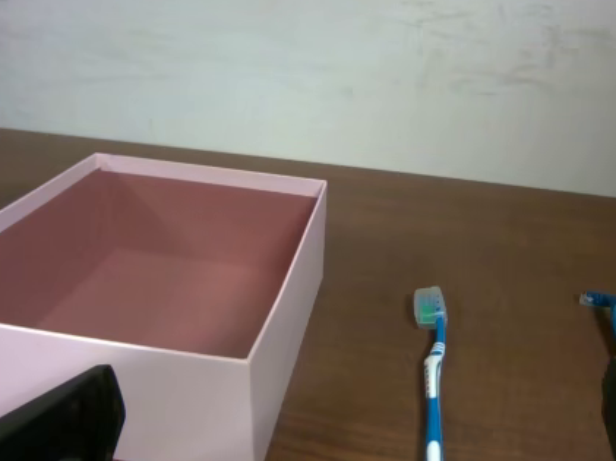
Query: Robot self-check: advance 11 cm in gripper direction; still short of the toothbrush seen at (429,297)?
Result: yes
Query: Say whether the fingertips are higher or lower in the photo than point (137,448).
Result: higher
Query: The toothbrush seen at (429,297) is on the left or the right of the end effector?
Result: right
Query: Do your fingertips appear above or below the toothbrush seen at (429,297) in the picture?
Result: below
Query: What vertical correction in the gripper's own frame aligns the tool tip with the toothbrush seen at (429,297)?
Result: down 14.2 cm
